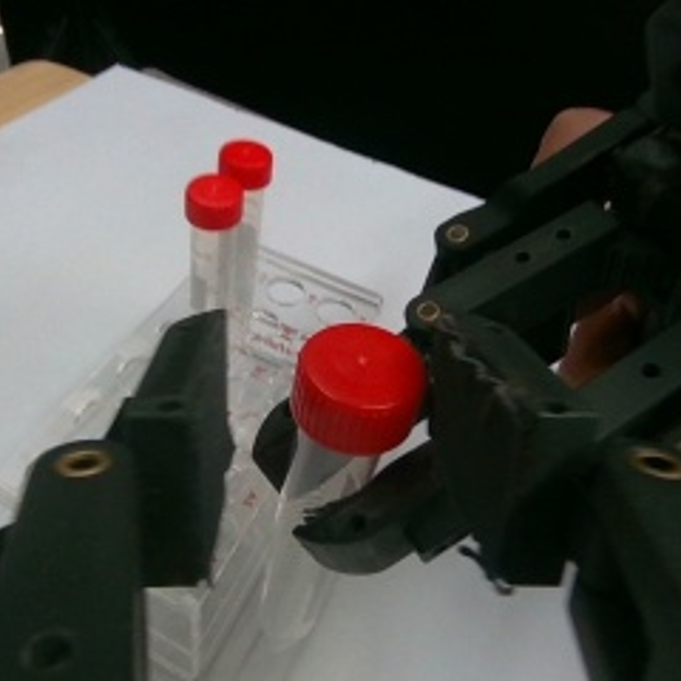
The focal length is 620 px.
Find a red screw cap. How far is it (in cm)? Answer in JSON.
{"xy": [214, 191], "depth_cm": 21.6}
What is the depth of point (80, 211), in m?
0.402
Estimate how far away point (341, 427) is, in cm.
9.5
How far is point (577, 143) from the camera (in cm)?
15.2
